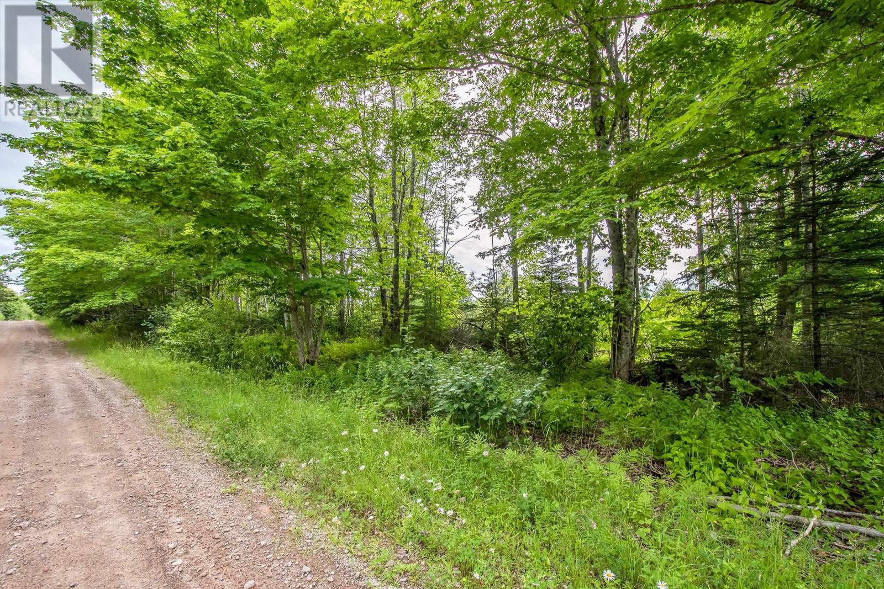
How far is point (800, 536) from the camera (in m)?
2.418
